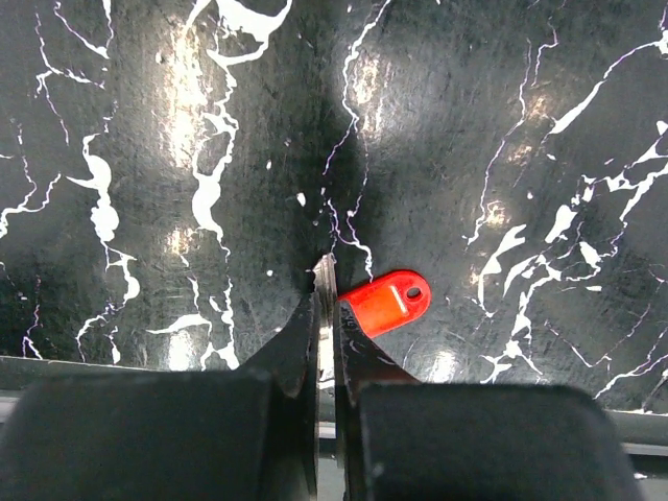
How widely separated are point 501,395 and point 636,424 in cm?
23.2

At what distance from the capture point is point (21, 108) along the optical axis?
11.5 centimetres

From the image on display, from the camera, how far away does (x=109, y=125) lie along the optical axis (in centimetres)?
11.9

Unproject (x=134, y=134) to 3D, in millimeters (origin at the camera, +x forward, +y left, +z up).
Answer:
(121, 60, 36)

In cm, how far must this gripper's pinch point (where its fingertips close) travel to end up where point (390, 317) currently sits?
2.4

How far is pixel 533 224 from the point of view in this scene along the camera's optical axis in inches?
5.71

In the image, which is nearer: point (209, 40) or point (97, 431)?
point (97, 431)

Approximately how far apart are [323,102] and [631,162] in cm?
10.7

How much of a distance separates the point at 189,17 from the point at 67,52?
35mm

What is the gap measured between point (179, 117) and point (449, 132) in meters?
0.083

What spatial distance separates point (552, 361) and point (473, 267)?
2.57 inches

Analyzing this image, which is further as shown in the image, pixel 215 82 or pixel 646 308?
pixel 646 308

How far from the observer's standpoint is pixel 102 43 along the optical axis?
10.9 centimetres

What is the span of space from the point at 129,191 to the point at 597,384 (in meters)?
0.210

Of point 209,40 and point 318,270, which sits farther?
point 318,270

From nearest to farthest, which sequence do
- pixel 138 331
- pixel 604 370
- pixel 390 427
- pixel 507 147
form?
pixel 390 427
pixel 507 147
pixel 138 331
pixel 604 370

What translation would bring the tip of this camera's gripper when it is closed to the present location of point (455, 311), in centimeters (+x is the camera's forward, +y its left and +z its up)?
(1.1, -4.9, -0.3)

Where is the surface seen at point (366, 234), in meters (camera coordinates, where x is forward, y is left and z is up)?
(0.142, -0.011, 0.007)

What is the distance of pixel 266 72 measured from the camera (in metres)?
0.116

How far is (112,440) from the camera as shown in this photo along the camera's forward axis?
31 mm

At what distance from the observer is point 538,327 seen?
16.7 centimetres

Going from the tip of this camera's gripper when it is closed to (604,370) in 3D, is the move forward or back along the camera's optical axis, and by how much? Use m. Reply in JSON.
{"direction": "forward", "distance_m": 0.032}

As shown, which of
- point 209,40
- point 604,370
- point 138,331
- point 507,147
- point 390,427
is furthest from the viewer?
point 604,370

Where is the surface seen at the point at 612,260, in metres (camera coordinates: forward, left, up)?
(0.155, -0.106, -0.002)

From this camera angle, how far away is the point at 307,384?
2.99 inches

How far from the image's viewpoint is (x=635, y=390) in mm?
189

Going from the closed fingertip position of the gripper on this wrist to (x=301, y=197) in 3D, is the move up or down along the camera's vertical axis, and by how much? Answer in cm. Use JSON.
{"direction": "up", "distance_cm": 3.8}
